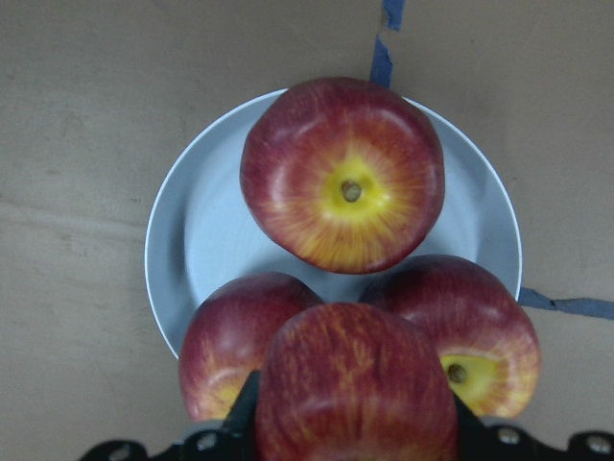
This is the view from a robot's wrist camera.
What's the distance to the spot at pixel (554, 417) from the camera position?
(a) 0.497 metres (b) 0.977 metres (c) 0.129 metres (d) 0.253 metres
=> d
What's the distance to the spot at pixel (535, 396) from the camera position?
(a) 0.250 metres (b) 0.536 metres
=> a
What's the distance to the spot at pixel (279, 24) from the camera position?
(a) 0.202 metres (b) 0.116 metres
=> a
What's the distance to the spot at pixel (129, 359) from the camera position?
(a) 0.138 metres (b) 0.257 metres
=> b
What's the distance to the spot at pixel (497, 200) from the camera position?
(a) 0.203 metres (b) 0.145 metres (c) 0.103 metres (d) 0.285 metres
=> a
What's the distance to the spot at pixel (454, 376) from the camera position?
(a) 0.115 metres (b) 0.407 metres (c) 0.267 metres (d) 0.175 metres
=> d
